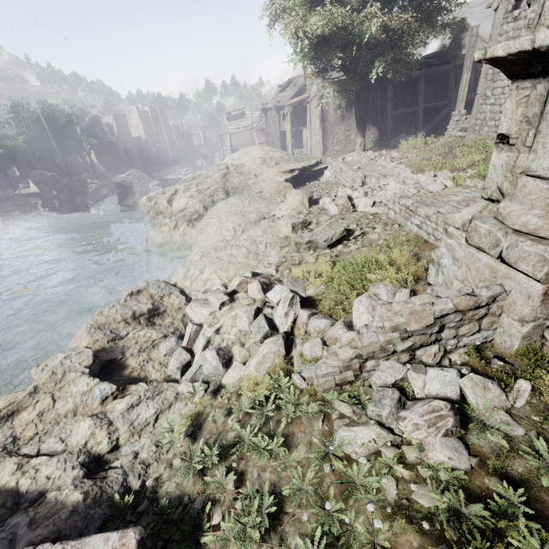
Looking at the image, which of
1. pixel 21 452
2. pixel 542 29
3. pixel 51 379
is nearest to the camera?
pixel 542 29

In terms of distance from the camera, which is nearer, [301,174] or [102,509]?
[102,509]

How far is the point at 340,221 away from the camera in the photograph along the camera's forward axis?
24.3 feet

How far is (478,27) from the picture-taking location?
1314 centimetres

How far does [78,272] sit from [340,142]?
22.0 m

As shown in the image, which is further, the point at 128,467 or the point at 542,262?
the point at 128,467

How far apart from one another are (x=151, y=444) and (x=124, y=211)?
29.5 metres

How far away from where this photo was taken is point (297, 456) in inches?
107

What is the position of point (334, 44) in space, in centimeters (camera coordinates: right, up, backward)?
(283, 1094, -1304)

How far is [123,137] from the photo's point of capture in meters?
57.4

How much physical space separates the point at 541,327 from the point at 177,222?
1328cm

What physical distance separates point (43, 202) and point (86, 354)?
38610mm

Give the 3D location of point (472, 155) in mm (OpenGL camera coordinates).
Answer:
(6657, 4000, -9242)

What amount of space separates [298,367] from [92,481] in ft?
9.49

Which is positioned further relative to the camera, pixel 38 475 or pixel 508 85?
pixel 508 85

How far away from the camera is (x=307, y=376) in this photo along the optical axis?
319cm

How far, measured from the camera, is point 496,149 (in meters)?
3.16

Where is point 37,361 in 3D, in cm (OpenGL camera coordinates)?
(-658, -242, -762)

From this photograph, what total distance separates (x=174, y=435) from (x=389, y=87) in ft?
83.9

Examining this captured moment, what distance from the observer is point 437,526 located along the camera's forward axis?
193 centimetres

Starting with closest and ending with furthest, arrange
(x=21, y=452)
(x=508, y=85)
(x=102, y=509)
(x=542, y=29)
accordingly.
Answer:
(x=542, y=29) < (x=102, y=509) < (x=21, y=452) < (x=508, y=85)

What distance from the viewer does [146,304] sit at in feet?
20.4

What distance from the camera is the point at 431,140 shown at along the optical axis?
15484 millimetres
